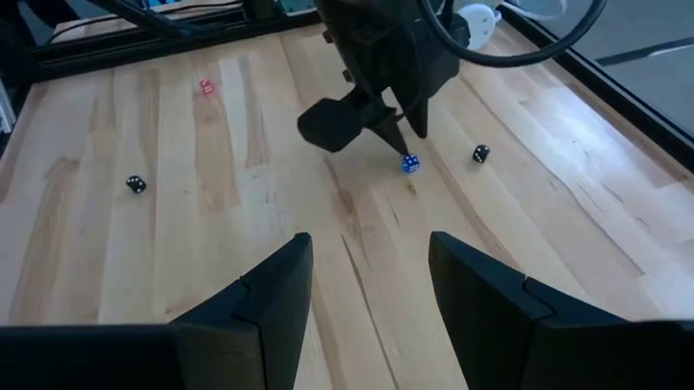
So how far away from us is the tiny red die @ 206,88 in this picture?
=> 487 millimeters
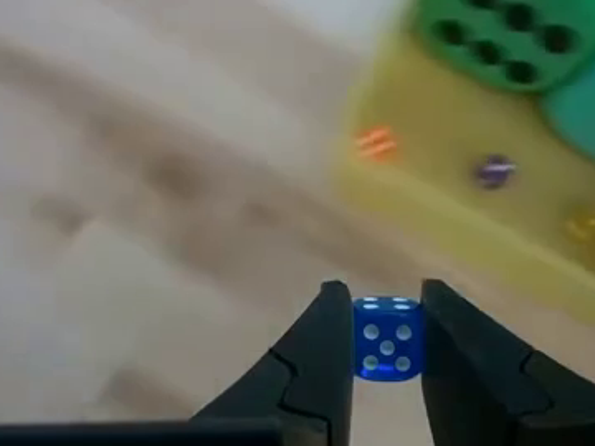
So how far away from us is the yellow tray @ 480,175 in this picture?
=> 263 millimeters
